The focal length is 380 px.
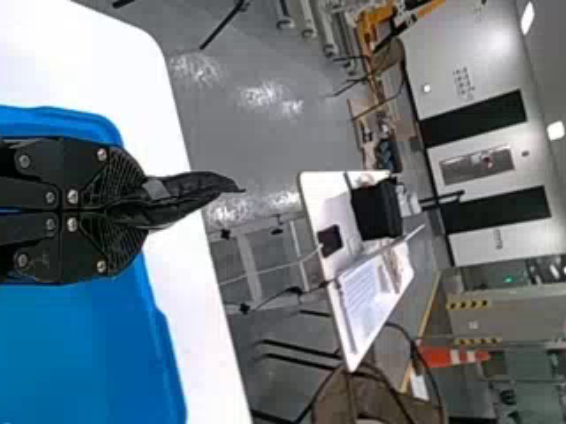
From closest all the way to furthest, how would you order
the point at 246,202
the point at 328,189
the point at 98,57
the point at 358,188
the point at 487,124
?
the point at 98,57 < the point at 328,189 < the point at 358,188 < the point at 246,202 < the point at 487,124

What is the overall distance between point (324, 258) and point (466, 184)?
805.5 centimetres

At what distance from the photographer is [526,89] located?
7.54 meters

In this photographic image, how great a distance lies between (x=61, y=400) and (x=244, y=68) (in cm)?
245.6

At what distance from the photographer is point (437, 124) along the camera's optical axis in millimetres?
8163

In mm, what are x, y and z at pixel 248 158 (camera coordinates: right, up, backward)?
(-208, 323, -2288)

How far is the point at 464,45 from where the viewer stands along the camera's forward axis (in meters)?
7.71

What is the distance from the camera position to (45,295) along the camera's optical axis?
35.5 centimetres

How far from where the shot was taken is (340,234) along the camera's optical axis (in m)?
1.26

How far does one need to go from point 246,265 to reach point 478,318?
6944mm

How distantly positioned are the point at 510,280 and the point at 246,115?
7942mm

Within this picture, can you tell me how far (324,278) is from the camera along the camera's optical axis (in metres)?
1.09

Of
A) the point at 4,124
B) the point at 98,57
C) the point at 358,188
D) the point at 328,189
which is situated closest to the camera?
the point at 4,124

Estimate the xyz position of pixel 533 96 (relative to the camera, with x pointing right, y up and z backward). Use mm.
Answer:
(4849, 2253, -7523)

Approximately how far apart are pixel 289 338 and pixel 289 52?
2.34 meters

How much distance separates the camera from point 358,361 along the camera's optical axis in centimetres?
114.6

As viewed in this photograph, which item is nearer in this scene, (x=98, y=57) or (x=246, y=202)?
(x=98, y=57)

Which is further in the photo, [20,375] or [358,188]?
[358,188]

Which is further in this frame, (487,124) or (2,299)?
(487,124)

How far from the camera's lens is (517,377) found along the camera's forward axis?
8047 millimetres

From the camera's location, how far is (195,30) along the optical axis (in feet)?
7.06

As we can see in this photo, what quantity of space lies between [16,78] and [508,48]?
905.4 cm

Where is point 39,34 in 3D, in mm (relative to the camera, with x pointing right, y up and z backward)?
(-280, 205, -426)
